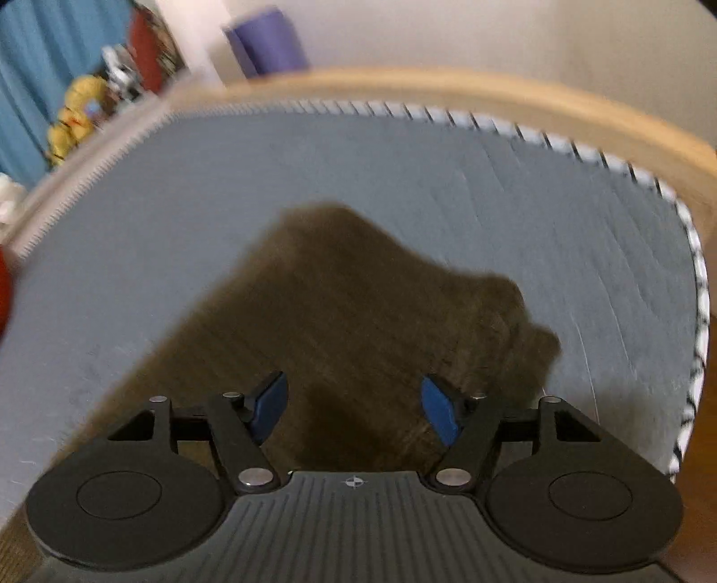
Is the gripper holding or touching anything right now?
Its fingers are open and it doesn't appear to be holding anything.

Depth-wise, how much farther is pixel (x=587, y=87) than pixel (x=337, y=531)? [inches]
17

Which one's nearer, the mattress at (x=403, y=170) or the pants at (x=358, y=292)?
pants

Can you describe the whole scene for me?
A brown garment or cloth lies on a grey-blue padded surface with black-and-white trim and a curved wooden frame behind it. In the blurry background there are a blue curtain, some toys including a yellow one, and a purple roll-shaped object. A black gripper with two blue-padded fingers is in the foreground.

Who's farther from the camera here, the purple roll at (x=268, y=45) or pixel (x=382, y=440)?
purple roll at (x=268, y=45)

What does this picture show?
A dark gripper with blue pads reaches over a brown piece of fabric, which looks like folded pants, lying on a grey-blue bed surface.

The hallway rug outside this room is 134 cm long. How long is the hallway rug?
134 cm

